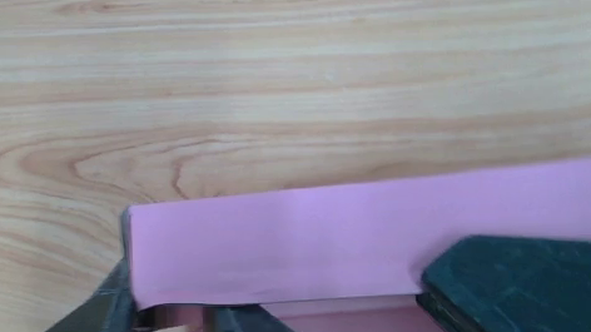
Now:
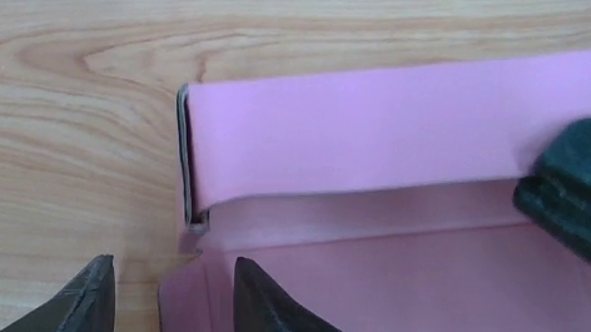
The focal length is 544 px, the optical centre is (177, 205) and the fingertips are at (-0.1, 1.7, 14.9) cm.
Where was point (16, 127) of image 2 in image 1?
[15, 227]
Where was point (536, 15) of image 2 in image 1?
[516, 114]
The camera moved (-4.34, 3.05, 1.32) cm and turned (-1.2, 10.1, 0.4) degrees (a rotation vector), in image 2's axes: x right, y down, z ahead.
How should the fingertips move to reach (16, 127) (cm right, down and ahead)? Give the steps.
In image 1: (15, 227)
Lens distortion: small
Corrected for the turn = (15, 227) rotated by (1.2, -10.1, -0.4) degrees = (-96, 218)
Disparity in x = -96 − 16 = -112 px
Pixels from centre = -96 − 177 = -273 px
Depth = (focal length × move right − pixels from centre × move ahead) ÷ disparity = (544 × (-4.34) − (-273) × 1.32) ÷ (-112) = (-2360.96 − (-360.36)) ÷ (-112) = -2000.6 ÷ (-112) = 17.9 cm
Right of the camera = (x − centre x) × depth ÷ focal length = (16 − 177) × 17.9 ÷ 544 = -5.3 cm
Down from the camera = (y − centre y) × depth ÷ focal length = (127 − 205) × 17.9 ÷ 544 = -2.6 cm
Offset = (right, down, depth) − fingertips = (-5.3, -2.6, 17.9) − (-0.1, 1.7, 14.9) = (-5.2, -4.3, 3.0) cm
Would the fingertips close on that exact spot? no
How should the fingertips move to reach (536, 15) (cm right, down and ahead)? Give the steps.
In image 1: (516, 114)
Lens distortion: small
Corrected for the turn = (516, 114) rotated by (1.2, -10.1, -0.4) degrees = (395, 109)
Disparity in x = 395 − 536 = -141 px
Pixels from centre = 395 − 177 = 218 px
Depth = (focal length × move right − pixels from centre × move ahead) ÷ disparity = (544 × (-4.34) − 218 × 1.32) ÷ (-141) = (-2360.96 − 287.76) ÷ (-141) = -2648.72 ÷ (-141) = 18.8 cm
Right of the camera ≈ 12.6 cm
Down from the camera ≈ -6.7 cm
Offset = (right, down, depth) − fingertips = (12.6, -6.7, 18.8) − (-0.1, 1.7, 14.9) = (12.7, -8.4, 3.9) cm
Would the fingertips close on that exact spot? no
